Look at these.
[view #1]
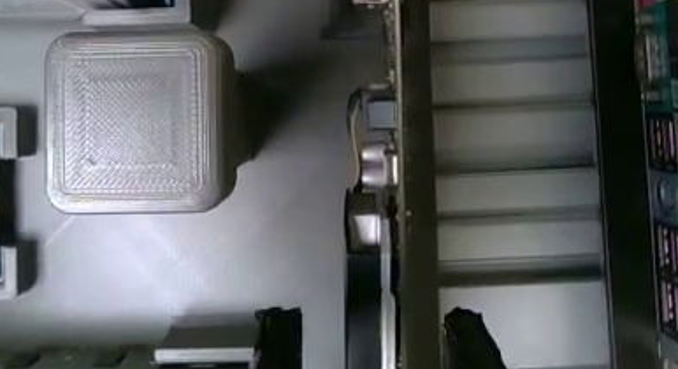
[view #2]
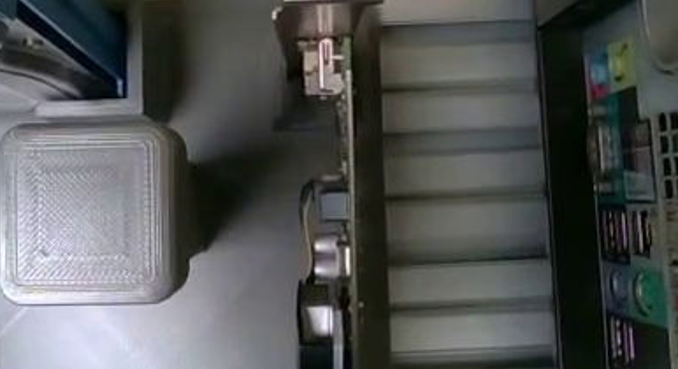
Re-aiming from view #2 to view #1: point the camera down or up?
down
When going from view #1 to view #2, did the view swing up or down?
up
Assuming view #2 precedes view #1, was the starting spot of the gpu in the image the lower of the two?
yes
